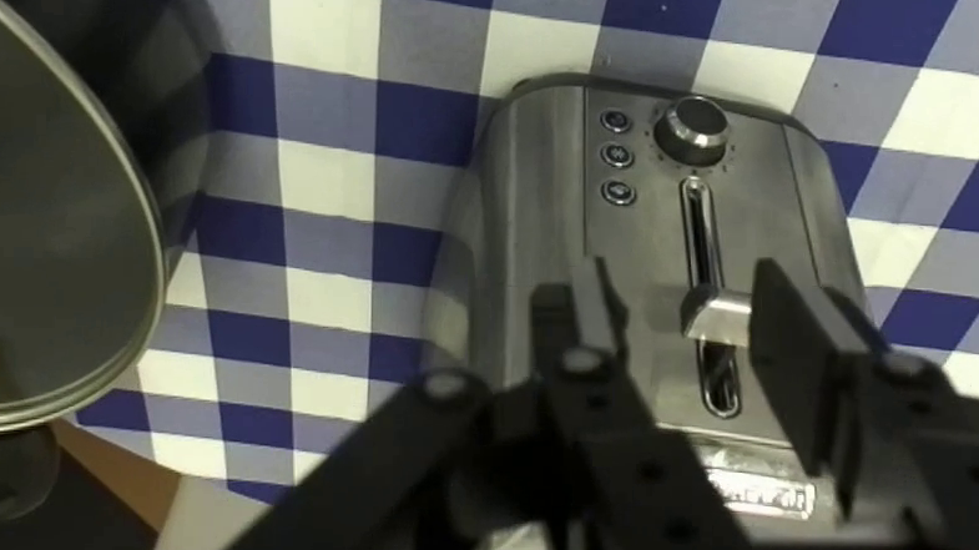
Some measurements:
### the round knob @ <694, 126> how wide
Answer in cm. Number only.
2.6

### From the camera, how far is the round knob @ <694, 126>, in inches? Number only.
13.1

